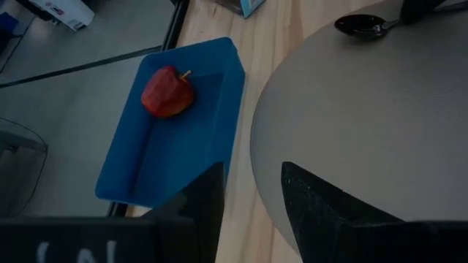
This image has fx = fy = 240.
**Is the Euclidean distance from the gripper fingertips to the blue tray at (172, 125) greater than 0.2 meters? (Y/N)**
Y

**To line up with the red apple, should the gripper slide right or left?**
left

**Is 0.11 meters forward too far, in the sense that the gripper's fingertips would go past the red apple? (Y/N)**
N

